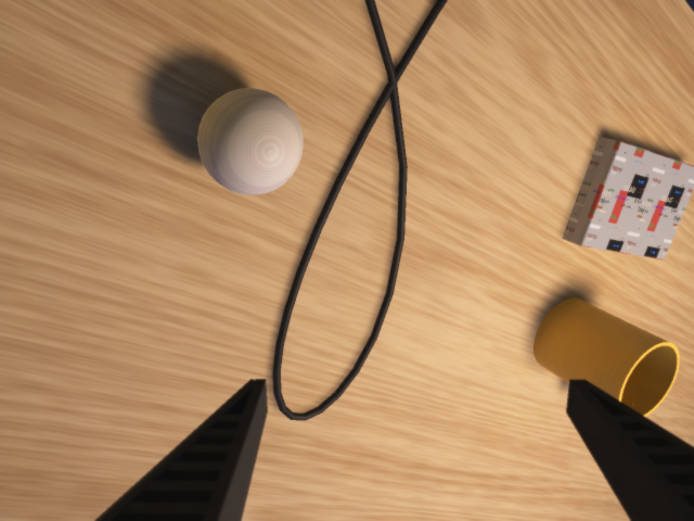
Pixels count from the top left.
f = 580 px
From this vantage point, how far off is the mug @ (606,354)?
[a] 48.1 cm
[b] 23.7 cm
a
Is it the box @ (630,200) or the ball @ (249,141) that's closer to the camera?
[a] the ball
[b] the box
a
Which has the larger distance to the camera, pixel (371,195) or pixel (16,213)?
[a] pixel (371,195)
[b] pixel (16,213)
a
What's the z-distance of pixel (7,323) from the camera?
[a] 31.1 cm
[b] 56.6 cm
a
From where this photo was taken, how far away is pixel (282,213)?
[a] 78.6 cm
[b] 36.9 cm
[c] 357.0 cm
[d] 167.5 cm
b
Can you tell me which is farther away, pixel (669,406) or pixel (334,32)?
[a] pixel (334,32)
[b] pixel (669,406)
b
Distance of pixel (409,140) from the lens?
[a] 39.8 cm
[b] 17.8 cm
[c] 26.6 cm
a
